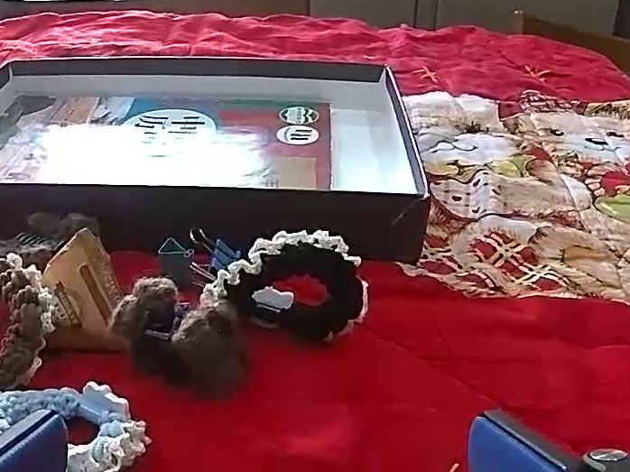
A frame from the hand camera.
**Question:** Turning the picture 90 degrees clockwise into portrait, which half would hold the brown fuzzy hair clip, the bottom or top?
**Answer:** Top.

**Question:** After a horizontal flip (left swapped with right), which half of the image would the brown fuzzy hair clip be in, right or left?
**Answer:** Right.

